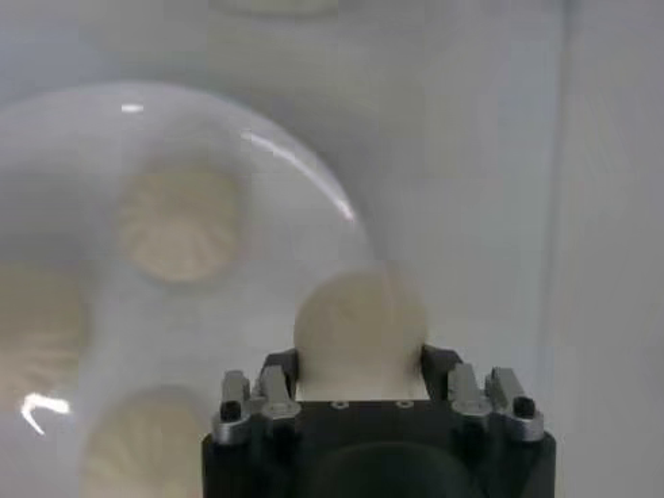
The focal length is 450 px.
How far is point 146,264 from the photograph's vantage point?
30.4 centimetres

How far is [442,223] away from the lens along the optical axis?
39.2 cm

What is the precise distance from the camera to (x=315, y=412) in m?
0.161

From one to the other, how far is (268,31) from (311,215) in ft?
0.474

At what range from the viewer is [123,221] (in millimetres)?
300

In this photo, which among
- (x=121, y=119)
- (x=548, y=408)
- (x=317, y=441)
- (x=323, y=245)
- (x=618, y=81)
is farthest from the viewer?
(x=618, y=81)

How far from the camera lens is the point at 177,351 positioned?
0.310 metres

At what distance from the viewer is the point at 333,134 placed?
1.175 feet

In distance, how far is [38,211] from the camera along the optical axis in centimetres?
28.1

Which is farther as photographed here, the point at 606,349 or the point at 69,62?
the point at 606,349

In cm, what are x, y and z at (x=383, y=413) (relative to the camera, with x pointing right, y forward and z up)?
(1.8, 15.8, -5.8)

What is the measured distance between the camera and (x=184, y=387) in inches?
12.24

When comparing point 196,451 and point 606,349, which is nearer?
point 196,451

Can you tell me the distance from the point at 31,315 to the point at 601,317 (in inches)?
19.42

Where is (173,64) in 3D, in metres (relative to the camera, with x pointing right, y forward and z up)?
(-0.111, 0.318, 0.130)

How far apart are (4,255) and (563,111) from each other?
48.1 cm

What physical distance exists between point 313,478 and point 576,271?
0.405 m

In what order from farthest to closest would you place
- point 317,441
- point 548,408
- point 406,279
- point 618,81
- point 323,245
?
point 618,81
point 548,408
point 406,279
point 323,245
point 317,441

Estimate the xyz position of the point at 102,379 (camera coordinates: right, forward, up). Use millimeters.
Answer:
(-150, 294, -85)

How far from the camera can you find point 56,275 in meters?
0.285

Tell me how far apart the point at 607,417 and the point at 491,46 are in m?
0.390

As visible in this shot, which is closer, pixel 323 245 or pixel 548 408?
pixel 323 245

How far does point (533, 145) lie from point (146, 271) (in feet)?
1.187
